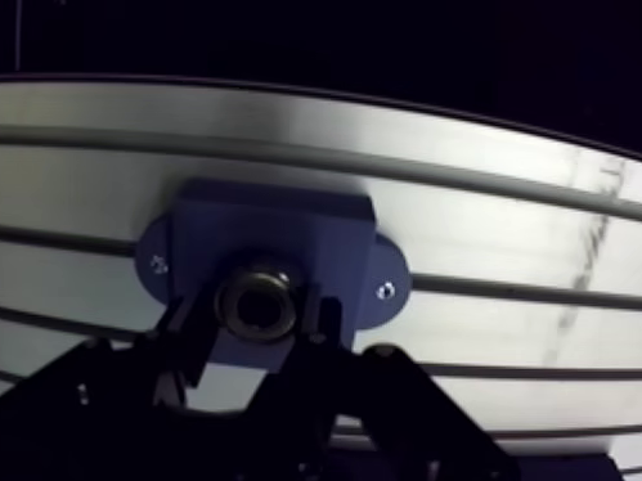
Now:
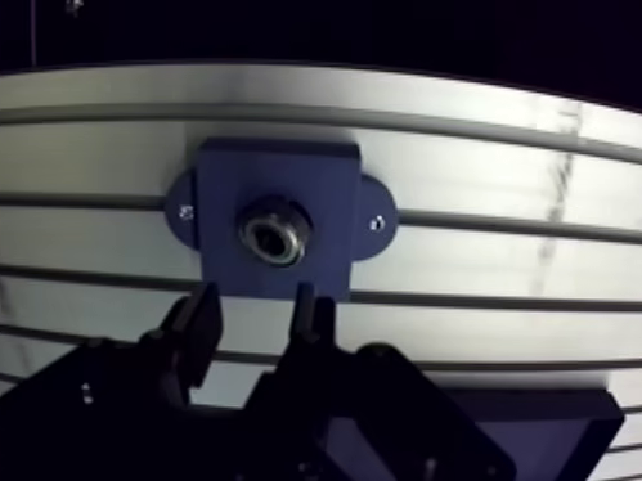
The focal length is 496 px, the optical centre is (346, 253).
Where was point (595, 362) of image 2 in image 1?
[599, 428]
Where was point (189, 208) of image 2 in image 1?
[162, 260]
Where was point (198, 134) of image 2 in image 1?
[179, 172]
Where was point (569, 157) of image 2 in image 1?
[603, 220]
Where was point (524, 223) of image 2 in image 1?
[546, 290]
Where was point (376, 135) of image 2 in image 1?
[390, 187]
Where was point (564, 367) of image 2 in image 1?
[567, 433]
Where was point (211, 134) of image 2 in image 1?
[194, 173]
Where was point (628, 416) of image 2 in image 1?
[626, 477]
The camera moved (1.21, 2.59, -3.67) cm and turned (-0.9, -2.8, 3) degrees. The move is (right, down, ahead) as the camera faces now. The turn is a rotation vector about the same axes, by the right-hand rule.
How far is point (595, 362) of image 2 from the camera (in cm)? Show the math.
Match in image 1: (599, 428)
Lens distortion: too large to triangulate
Depth by eye ≈ 31.2 cm
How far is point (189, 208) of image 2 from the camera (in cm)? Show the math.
Match in image 1: (162, 260)
Lens distortion: too large to triangulate
Depth by eye ≈ 24.0 cm
